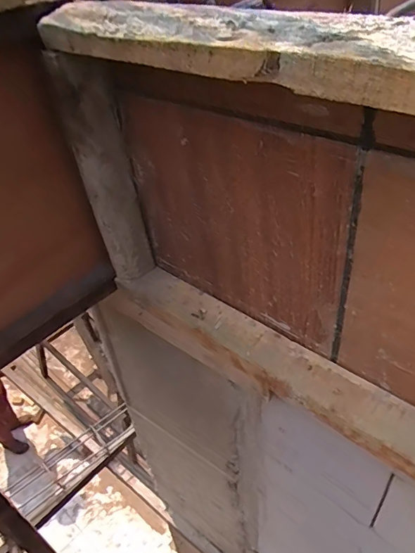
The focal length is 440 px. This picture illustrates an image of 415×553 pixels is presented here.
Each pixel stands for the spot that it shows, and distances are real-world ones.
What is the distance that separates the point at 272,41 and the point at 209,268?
35.5 cm

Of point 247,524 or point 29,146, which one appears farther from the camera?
point 247,524

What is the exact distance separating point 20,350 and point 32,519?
3.933ft

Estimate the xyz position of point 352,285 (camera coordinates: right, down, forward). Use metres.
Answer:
(0.149, 0.010, 0.452)

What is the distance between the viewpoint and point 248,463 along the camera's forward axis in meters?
0.956

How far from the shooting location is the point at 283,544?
1145mm

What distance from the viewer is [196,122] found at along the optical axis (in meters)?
0.459

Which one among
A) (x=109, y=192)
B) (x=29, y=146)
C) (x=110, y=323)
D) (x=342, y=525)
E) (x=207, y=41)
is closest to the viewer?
(x=207, y=41)

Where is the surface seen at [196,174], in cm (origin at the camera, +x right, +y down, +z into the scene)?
(-1.3, -12.2, 52.1)

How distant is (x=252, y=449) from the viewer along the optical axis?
909 millimetres

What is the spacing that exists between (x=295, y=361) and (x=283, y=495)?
73.3 cm

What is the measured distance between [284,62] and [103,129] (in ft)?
1.100

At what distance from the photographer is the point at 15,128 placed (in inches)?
16.61

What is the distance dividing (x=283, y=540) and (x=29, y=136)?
1148 mm

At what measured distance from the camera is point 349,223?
1.338 feet

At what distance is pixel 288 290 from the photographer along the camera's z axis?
52.7 centimetres

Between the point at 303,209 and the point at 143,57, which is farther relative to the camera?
the point at 303,209

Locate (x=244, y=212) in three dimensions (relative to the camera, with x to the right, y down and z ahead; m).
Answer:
(0.042, -0.073, 0.503)

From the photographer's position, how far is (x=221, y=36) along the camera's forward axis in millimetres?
332

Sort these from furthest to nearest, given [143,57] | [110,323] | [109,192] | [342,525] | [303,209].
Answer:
[342,525] > [110,323] > [109,192] > [303,209] > [143,57]

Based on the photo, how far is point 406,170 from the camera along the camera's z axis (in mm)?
348

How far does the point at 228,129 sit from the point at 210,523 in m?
1.338

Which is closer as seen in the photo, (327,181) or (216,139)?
(327,181)
